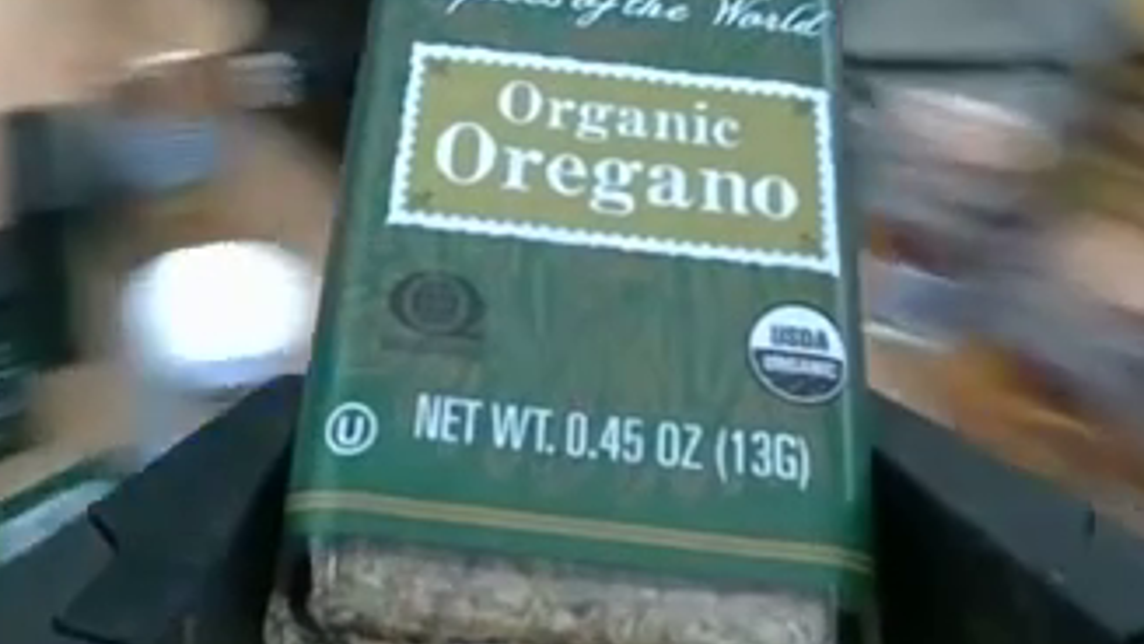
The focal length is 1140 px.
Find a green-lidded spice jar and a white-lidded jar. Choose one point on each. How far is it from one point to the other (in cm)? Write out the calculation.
Green-lidded spice jar: at (578, 579), depth: about 7.4 cm
White-lidded jar: at (222, 302), depth: about 32.4 cm
Difference in the image plane: about 7.2 cm
Depth difference = 32.4 - 7.4 = 25.0 cm
Straight-line distance = sqrt(difference in the image plane^2 + depth difference^2) = sqrt(7.2^2 + 25.0^2) = 26.0 cm
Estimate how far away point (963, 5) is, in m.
2.468
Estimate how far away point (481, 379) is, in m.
0.080
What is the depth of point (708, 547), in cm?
7.5
